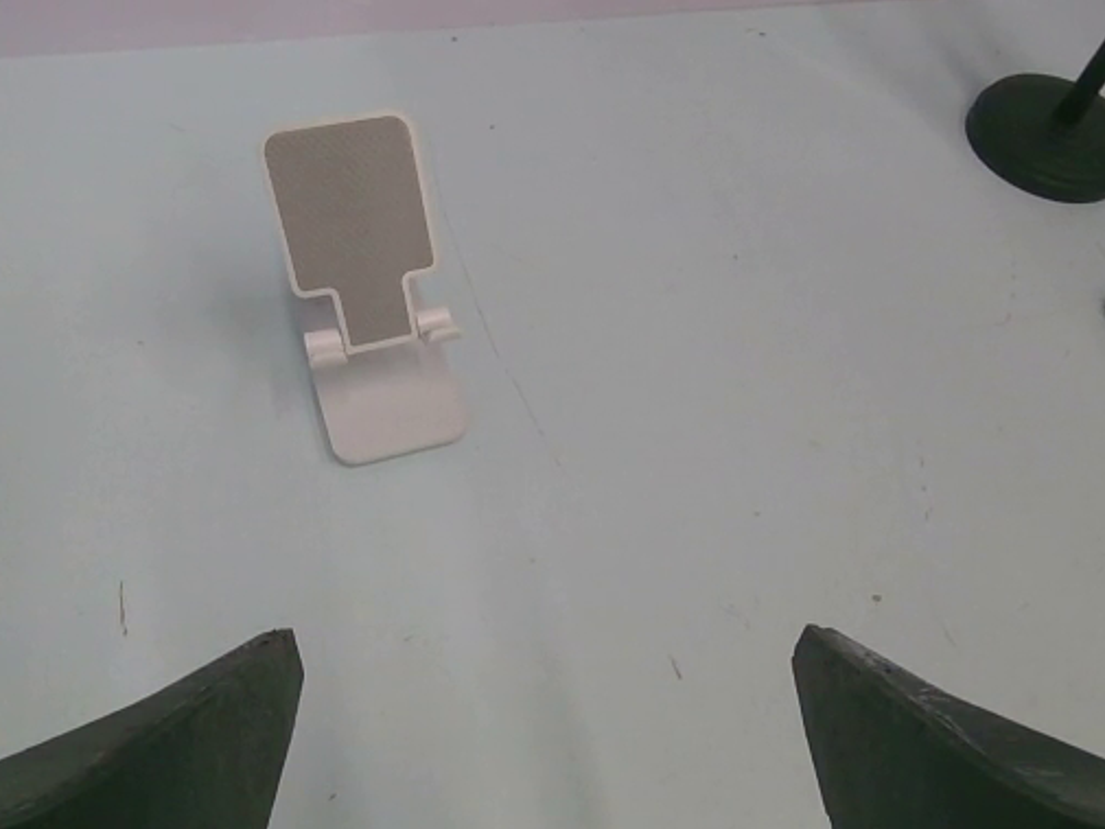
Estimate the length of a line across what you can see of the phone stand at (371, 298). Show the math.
Real size ≈ 14.7 cm
Edges: (331, 122), (407, 451)
Size in pixels = √((407 − 331)² + (451 − 122)²) = 338 px
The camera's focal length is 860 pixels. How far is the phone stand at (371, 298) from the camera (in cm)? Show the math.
Distance = focal length × real size / size in pixels = 860 × 14.7 / 338 = 37.4 cm
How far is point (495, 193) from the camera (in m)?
0.505
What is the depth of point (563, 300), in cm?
47.1
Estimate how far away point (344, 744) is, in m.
0.349
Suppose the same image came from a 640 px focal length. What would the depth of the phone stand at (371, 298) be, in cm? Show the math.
Distance = focal length × real size / size in pixels = 640 × 14.7 / 338 = 27.8 cm
